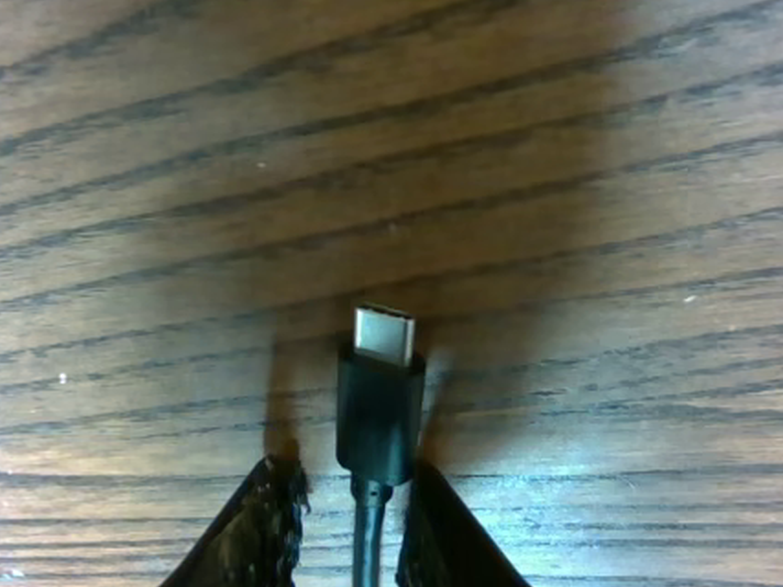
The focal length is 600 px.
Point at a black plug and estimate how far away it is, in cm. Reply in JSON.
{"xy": [384, 369], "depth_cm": 8.2}
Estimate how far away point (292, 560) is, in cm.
9.6
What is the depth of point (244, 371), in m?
0.090
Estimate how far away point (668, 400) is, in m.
0.084
